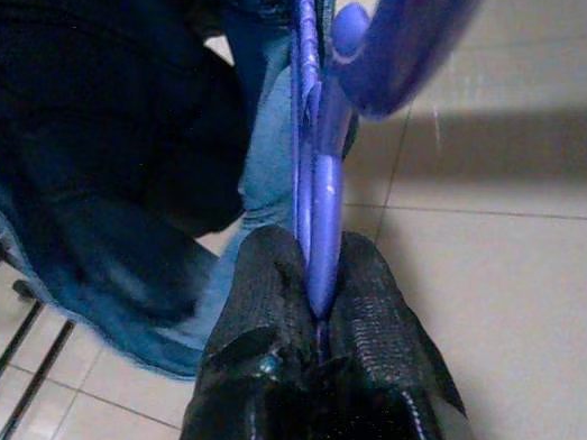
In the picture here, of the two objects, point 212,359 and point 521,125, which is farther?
point 521,125

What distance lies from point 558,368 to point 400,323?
2.546 ft

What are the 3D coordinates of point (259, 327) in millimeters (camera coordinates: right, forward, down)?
(-5, 60, 14)

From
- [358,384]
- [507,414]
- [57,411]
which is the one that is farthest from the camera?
[57,411]

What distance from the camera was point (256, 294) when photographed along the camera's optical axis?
2.58 inches

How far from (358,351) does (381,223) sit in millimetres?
909

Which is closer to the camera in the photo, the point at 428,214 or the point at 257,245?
the point at 257,245

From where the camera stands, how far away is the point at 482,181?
0.936 meters

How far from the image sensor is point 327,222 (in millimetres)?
71

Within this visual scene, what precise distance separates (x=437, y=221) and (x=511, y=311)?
0.727 ft

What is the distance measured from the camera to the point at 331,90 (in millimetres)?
64

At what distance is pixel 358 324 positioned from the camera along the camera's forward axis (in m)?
0.064

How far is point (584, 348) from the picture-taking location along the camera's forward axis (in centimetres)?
70.7

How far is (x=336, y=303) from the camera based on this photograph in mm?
70

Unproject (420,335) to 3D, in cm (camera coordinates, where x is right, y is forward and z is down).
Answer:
(1.8, 6.4, 1.6)

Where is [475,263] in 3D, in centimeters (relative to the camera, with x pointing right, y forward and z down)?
(33.3, 84.3, 8.0)

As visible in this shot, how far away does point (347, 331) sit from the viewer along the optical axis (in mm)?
64

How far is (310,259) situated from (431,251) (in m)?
0.851

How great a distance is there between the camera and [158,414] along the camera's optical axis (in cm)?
86.0

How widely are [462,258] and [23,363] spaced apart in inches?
40.88

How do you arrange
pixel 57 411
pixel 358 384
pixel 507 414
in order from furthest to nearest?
pixel 57 411 > pixel 507 414 > pixel 358 384

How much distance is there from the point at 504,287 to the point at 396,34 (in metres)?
0.841

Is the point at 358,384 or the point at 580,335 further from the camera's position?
the point at 580,335
